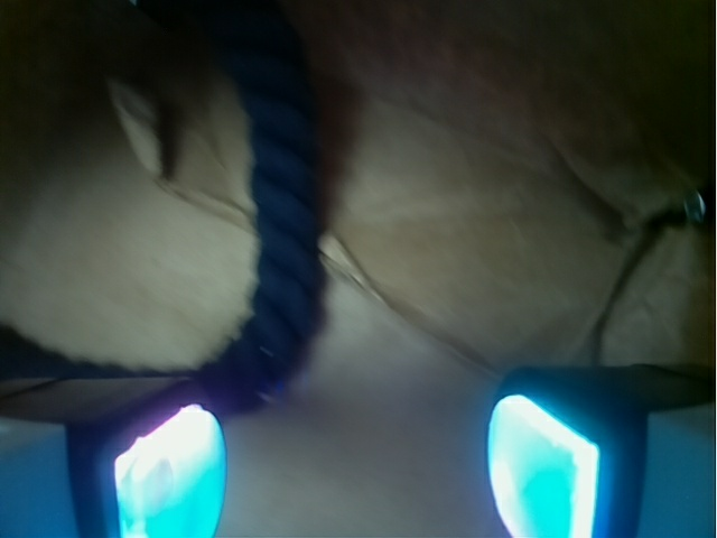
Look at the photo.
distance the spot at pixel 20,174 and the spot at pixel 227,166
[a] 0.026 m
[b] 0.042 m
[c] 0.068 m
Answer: [c] 0.068 m
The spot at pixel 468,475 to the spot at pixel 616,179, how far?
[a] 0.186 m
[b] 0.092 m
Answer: [b] 0.092 m
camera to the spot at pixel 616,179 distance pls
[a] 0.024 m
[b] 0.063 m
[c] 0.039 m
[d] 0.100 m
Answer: [d] 0.100 m
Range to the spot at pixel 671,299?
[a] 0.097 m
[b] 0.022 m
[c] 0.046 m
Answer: [a] 0.097 m
